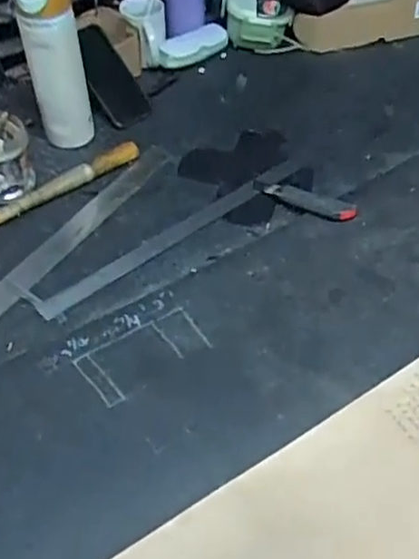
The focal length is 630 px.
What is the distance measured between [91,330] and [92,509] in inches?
8.66

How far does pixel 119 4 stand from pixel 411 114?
0.555 metres

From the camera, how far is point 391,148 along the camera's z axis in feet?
3.489

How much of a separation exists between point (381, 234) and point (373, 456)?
1.198 feet

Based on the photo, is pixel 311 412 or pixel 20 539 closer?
pixel 20 539

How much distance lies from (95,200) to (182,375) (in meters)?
0.353

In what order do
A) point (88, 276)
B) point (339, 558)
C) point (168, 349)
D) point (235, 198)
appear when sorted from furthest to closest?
point (235, 198), point (88, 276), point (168, 349), point (339, 558)

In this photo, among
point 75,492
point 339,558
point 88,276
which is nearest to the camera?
point 339,558

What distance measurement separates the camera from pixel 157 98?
1.105 m

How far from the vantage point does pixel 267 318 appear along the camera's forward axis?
0.829 metres

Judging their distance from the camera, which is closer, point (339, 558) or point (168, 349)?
point (339, 558)

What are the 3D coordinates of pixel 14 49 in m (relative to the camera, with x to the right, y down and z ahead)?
(-0.334, -0.392, 1.130)

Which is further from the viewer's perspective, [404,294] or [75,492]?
[404,294]

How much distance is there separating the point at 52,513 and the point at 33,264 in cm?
36.7

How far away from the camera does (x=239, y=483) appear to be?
0.652 meters

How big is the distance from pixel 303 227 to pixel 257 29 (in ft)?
1.587

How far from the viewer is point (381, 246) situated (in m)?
0.916

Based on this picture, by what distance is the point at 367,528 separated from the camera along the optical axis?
0.640m

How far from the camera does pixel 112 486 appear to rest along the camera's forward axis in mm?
699

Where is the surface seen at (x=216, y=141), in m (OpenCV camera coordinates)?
(0.012, -0.231, 1.086)

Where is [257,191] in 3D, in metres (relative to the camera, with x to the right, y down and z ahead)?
(0.075, -0.137, 1.002)

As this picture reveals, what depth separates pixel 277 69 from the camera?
124.6 centimetres

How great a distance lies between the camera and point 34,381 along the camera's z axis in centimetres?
75.1
